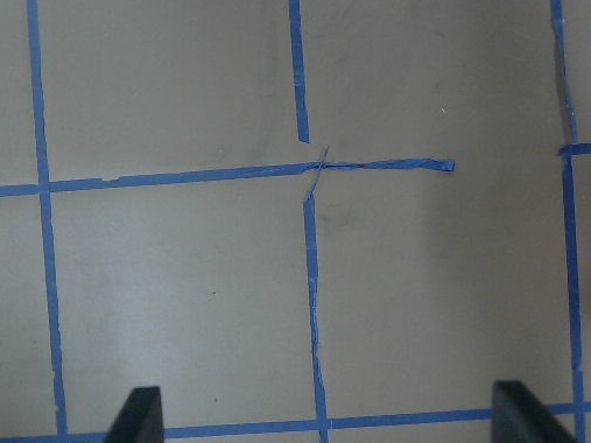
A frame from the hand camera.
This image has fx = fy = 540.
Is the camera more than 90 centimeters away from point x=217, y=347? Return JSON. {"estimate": false}
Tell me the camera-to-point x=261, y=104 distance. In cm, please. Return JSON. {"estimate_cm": 49.3}
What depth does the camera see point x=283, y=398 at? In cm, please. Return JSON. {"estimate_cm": 50.9}
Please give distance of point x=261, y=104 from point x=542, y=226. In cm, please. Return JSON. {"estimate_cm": 28.0}
